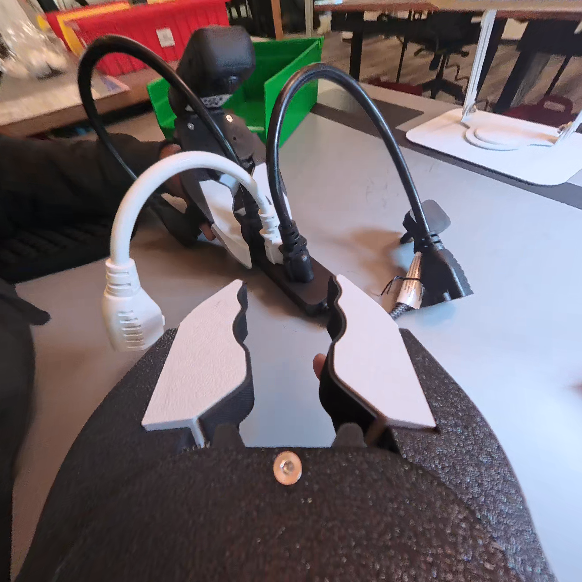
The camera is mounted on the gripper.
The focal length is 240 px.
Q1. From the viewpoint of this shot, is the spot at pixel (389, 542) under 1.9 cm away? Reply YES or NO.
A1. NO.

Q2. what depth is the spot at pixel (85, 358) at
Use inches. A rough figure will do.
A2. 9 in.

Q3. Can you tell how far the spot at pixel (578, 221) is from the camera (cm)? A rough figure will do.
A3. 26 cm.

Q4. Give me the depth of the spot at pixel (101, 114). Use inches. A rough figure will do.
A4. 23 in.

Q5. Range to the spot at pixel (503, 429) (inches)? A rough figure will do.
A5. 6 in.

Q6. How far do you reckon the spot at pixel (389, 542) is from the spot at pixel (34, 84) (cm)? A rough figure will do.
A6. 119 cm.

